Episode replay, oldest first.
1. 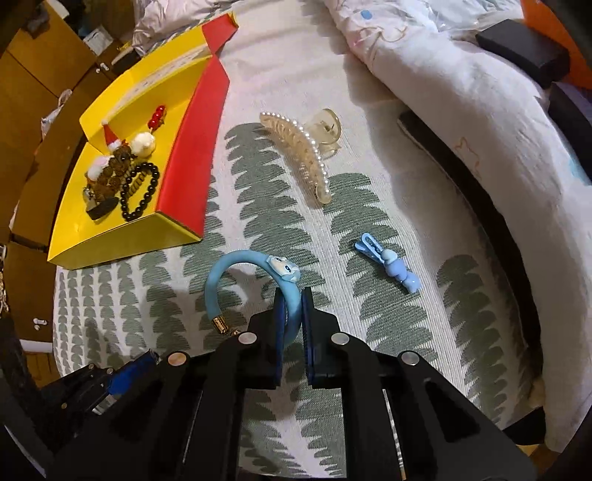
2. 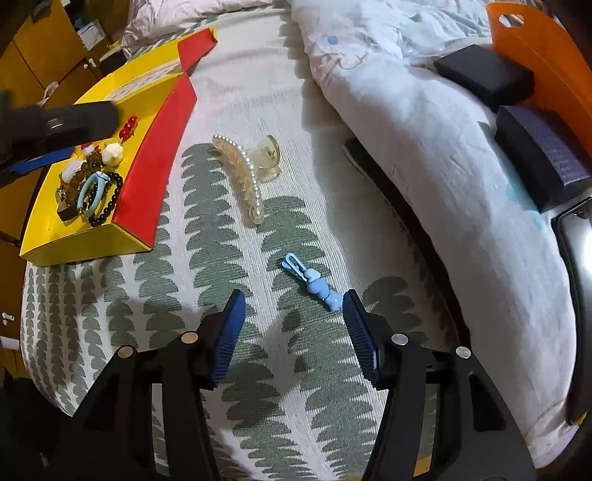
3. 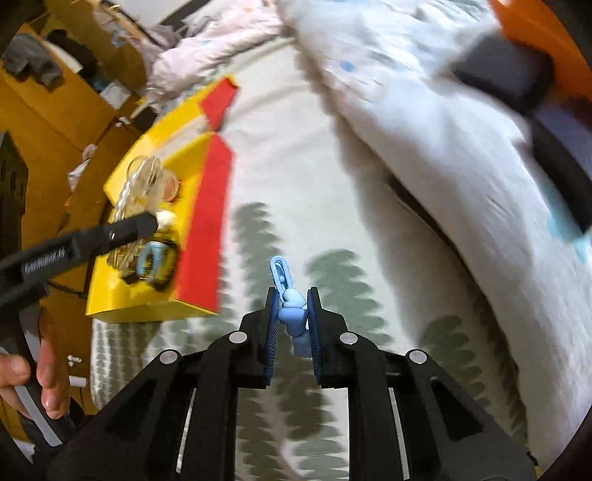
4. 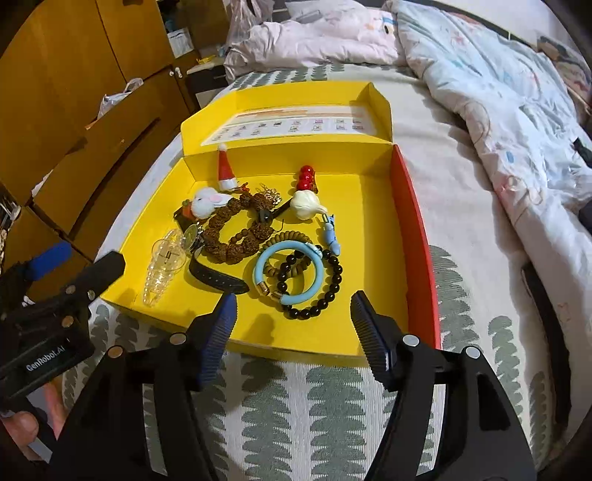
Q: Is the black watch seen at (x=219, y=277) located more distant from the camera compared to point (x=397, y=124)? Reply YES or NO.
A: NO
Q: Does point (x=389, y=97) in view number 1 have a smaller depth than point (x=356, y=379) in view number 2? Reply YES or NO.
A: NO
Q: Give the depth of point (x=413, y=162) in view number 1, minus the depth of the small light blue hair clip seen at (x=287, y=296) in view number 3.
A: 7.1 centimetres
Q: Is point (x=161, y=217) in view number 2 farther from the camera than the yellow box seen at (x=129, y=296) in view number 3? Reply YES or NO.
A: NO
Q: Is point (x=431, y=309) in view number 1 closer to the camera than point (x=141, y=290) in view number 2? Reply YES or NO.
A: YES
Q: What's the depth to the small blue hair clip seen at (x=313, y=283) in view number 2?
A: 16.3 centimetres
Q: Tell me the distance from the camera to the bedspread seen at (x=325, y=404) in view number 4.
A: 15.5 centimetres
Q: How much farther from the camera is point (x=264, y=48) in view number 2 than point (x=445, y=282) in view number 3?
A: 15.0 centimetres
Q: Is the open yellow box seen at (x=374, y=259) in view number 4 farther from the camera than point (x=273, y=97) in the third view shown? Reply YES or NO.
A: NO
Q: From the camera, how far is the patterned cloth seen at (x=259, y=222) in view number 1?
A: 18.1 centimetres
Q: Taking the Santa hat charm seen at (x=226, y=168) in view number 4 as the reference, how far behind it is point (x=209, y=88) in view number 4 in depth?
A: 94.4 centimetres
